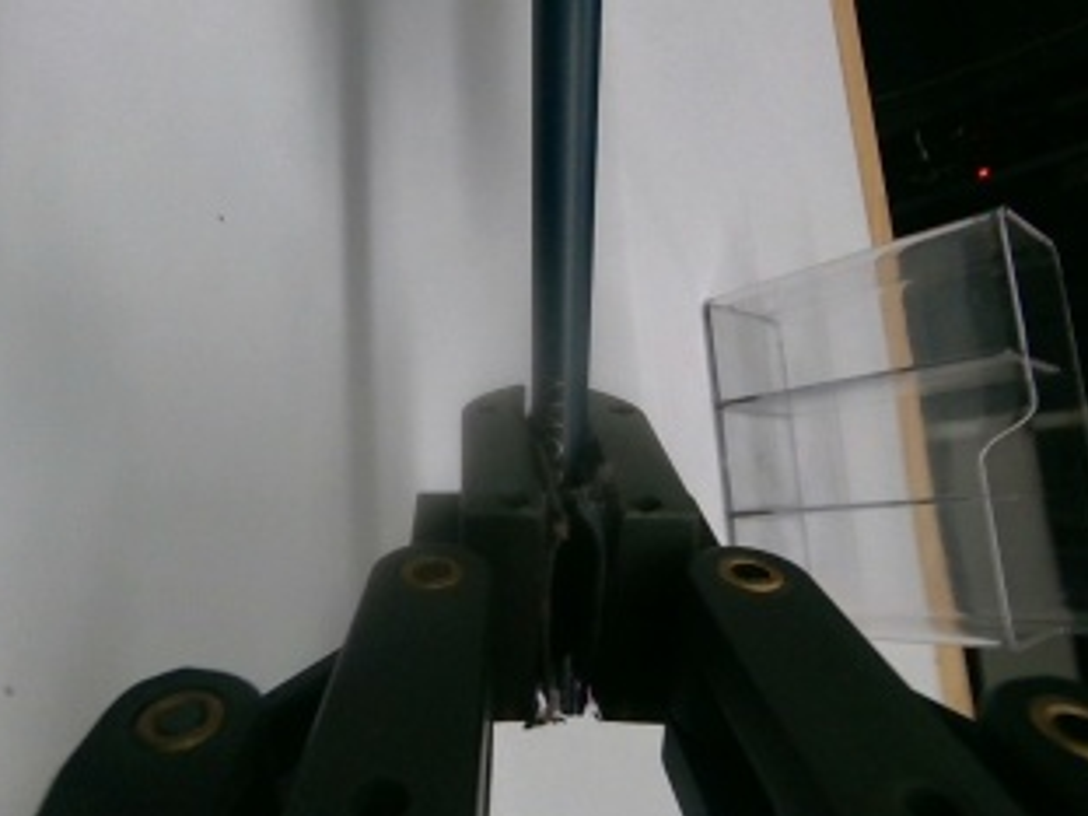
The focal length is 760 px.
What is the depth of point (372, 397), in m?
0.190
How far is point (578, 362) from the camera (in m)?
0.095
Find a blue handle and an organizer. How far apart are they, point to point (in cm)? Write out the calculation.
Blue handle: pixel (564, 211), depth ≈ 9.0 cm
Organizer: pixel (904, 436), depth ≈ 23.7 cm
Gap across the image ≈ 12.8 cm
Depth gap = 23.7 − 9.0 = 14.7 cm
Distance = √(gap across the image² + depth gap²) = √(12.8² + 14.7²) = 19.5 cm
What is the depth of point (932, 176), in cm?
157.9
